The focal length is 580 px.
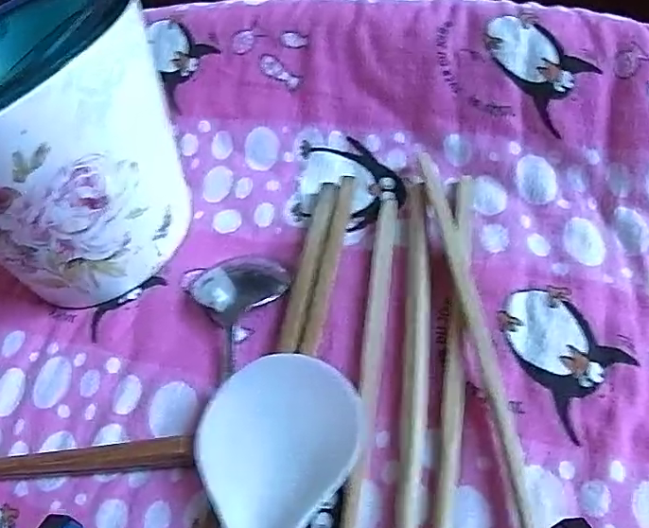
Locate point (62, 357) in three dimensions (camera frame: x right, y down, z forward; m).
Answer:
(-0.112, 0.037, 0.230)

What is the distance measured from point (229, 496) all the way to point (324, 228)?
12.1cm

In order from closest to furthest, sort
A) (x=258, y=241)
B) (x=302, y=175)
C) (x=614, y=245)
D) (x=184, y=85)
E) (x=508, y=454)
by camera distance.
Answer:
(x=508, y=454) → (x=614, y=245) → (x=258, y=241) → (x=302, y=175) → (x=184, y=85)

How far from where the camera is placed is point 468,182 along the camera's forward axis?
0.252 metres

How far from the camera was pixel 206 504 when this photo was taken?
0.588 feet

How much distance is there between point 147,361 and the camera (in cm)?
22.2

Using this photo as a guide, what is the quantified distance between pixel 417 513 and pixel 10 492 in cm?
15.5

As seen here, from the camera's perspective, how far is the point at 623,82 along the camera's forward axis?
0.780 feet

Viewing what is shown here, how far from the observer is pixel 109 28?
181 mm

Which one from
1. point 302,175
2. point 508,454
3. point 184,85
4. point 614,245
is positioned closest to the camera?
point 508,454

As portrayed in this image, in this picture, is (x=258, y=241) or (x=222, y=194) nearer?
(x=258, y=241)

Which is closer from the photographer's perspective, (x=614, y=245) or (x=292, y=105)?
(x=614, y=245)

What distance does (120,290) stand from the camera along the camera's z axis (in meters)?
0.249

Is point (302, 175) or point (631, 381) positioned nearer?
point (631, 381)

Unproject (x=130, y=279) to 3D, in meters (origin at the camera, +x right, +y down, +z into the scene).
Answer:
(-0.085, 0.005, 0.248)

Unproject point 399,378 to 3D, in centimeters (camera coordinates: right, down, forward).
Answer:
(2.7, 4.0, 20.1)

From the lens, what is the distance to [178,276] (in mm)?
248

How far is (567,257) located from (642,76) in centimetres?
10.2

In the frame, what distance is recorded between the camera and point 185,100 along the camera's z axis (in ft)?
1.004

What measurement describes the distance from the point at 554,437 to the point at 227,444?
10.9cm

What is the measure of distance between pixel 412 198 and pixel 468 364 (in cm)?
8.7

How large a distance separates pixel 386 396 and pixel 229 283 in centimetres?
8.3

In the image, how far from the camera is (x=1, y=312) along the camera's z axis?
0.842 feet
